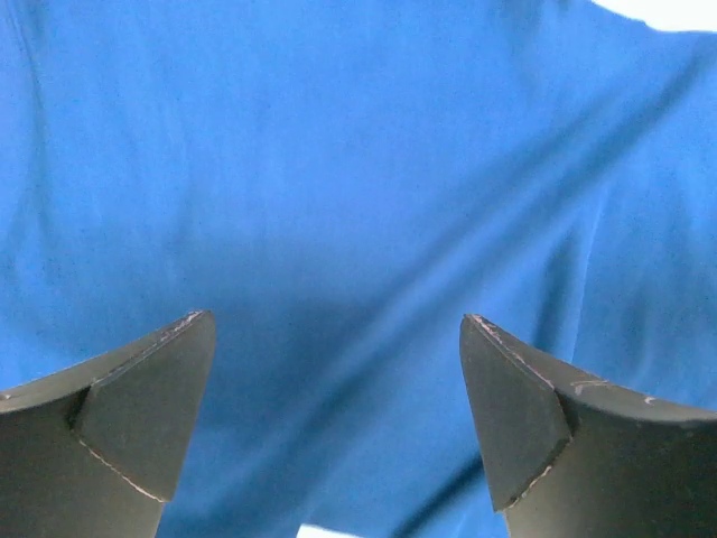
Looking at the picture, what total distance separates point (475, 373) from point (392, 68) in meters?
0.18

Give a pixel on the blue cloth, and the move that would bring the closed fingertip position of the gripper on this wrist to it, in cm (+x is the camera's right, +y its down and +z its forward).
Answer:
(359,168), offset (1.0, -7.4, 9.3)

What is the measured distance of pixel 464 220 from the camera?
0.861 ft

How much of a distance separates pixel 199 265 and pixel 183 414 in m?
0.12

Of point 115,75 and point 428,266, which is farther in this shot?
point 428,266

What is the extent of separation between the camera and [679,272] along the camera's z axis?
30.7cm

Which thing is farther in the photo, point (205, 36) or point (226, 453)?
point (226, 453)

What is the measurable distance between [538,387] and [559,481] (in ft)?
0.06

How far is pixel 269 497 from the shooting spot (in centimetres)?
26.7

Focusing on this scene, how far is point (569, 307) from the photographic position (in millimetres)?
289

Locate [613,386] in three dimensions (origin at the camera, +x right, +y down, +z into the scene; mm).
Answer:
(50, 21, 82)

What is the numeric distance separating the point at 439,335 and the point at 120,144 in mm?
207

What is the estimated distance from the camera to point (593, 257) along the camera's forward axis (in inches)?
11.39

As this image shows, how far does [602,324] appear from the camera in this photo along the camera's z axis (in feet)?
0.99

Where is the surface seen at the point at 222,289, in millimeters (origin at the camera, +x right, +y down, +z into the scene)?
(-70, 9, 241)

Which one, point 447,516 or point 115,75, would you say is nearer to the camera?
point 115,75

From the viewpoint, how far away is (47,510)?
7.3 cm

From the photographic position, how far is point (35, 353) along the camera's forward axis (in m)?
0.23
